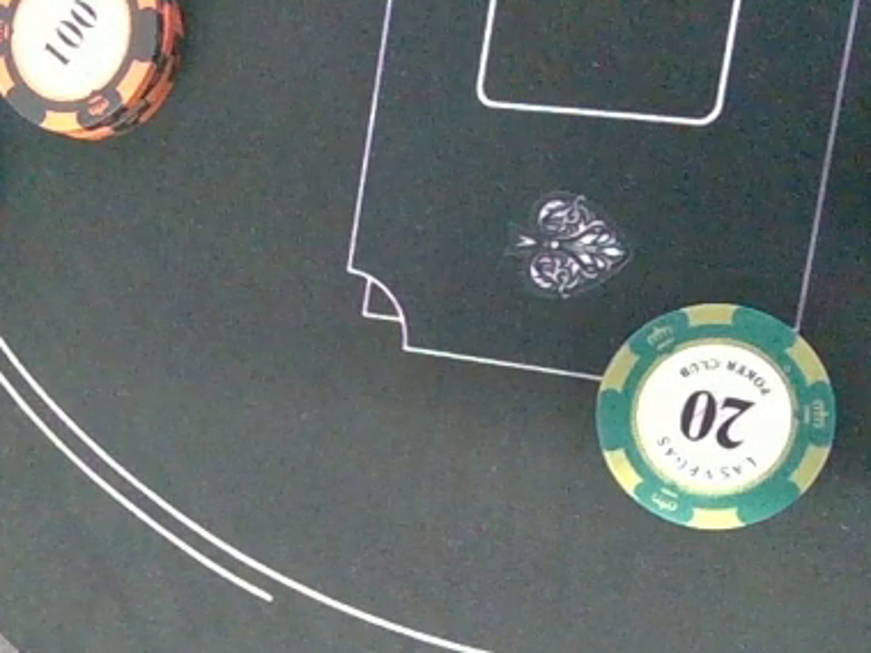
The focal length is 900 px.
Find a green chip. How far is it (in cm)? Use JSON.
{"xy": [715, 403], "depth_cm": 15.8}
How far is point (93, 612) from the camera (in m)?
0.203
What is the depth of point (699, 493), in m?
0.159
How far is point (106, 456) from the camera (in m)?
0.200
